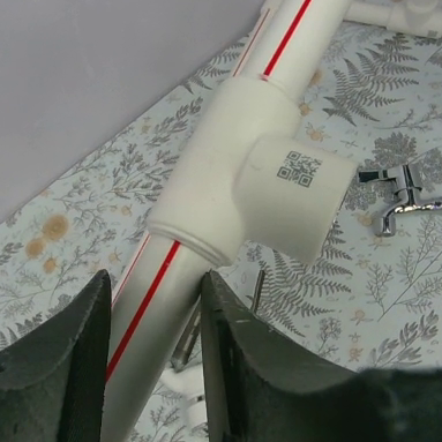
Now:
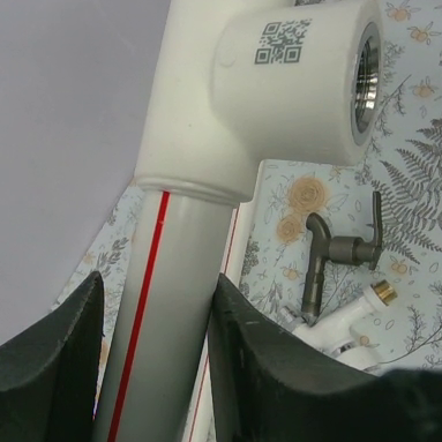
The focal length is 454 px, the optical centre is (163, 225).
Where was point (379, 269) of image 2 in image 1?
hidden
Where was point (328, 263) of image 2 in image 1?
hidden
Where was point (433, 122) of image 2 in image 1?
hidden
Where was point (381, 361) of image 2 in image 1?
hidden
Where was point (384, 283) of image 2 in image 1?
hidden
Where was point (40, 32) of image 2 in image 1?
[14, 25]
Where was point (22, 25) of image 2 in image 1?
[0, 12]
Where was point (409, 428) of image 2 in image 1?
on the gripper
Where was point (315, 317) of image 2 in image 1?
[182, 365]
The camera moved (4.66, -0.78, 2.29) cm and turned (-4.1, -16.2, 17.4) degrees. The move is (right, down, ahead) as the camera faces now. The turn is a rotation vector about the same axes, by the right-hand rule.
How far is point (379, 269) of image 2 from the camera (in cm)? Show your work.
Match in image 1: hidden, so can't triangulate
Depth by eye ≈ 44.4 cm
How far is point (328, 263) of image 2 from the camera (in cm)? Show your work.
Match in image 1: hidden, so can't triangulate
Depth by eye ≈ 47.3 cm
